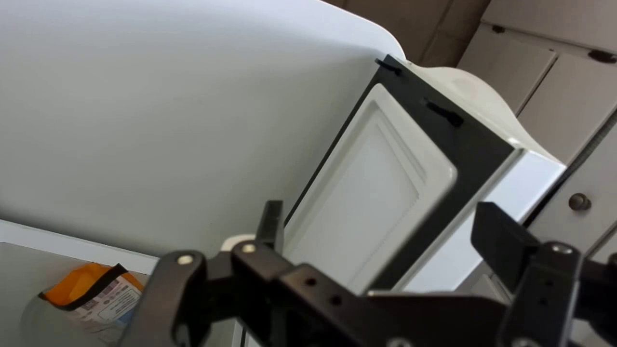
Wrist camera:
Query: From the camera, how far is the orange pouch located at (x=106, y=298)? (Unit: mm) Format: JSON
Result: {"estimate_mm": 499}
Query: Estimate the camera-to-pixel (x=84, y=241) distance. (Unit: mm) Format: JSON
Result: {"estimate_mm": 523}
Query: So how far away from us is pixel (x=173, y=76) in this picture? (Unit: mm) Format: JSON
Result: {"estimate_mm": 444}
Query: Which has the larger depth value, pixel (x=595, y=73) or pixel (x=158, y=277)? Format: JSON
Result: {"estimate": "pixel (x=595, y=73)"}
